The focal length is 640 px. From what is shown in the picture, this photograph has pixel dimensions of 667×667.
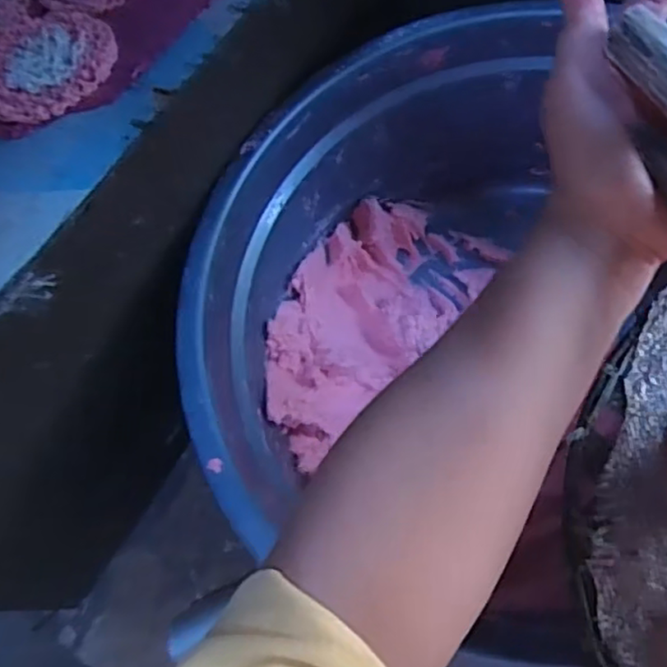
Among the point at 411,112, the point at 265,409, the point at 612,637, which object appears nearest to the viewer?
the point at 612,637

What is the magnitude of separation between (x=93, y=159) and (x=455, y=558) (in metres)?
0.280

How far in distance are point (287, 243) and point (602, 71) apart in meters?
0.280

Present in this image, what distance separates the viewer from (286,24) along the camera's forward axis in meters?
0.411

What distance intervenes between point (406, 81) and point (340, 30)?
6.5 cm

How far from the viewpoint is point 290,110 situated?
1.421ft

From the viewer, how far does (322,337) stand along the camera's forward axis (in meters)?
0.478

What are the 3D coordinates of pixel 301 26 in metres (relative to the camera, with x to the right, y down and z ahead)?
(-0.021, -0.206, 0.425)

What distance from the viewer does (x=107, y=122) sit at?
371 millimetres

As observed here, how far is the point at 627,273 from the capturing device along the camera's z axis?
24.5cm

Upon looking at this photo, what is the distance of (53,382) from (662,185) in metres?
0.340

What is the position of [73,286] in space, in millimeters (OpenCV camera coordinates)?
(-138, -27, 371)

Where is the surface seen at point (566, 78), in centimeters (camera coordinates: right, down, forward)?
(9.0, -9.9, 23.4)

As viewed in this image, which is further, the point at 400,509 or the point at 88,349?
the point at 88,349

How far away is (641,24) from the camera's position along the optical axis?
215mm

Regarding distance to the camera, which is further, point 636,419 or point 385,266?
point 385,266

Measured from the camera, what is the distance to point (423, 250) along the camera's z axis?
562 millimetres

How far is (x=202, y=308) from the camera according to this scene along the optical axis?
1.289 feet

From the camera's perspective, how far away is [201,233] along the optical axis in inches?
16.11

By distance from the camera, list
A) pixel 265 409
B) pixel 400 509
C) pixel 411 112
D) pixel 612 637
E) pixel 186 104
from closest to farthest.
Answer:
pixel 400 509 → pixel 612 637 → pixel 186 104 → pixel 265 409 → pixel 411 112

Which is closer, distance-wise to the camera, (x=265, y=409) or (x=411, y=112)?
(x=265, y=409)

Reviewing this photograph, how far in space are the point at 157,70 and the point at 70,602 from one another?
380mm

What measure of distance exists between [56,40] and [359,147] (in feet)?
0.698
